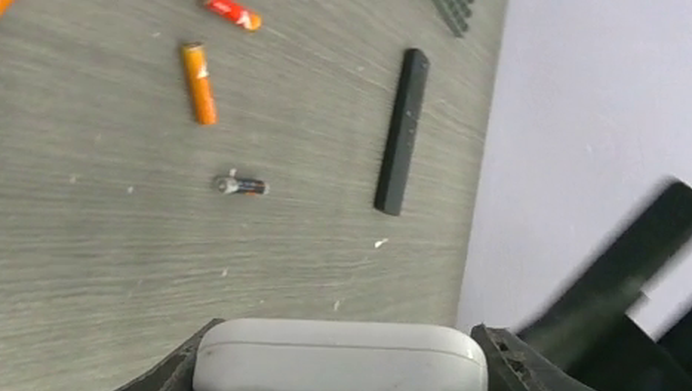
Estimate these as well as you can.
Question: Guess how far point (282, 212) is from the lens.
Answer: approximately 44.9 cm

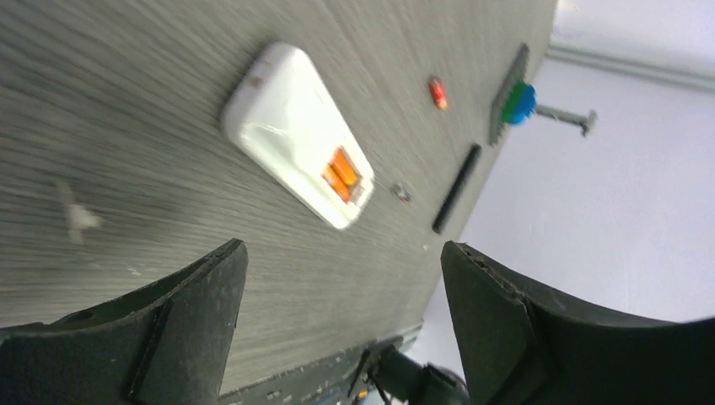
Question: Guess how far point (22, 223) is from the lens.
Answer: approximately 10.5 cm

